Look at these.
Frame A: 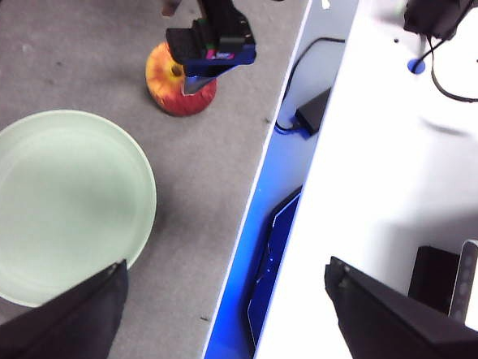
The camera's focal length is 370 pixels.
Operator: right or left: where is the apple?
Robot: Left
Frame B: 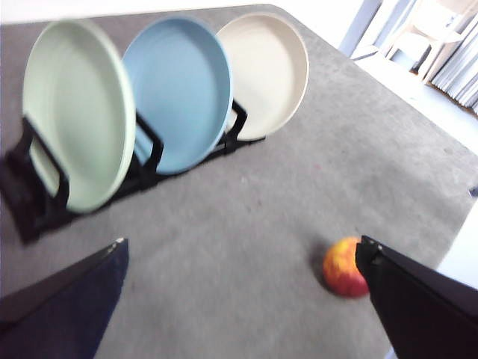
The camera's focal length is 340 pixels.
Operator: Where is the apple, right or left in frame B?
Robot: Right
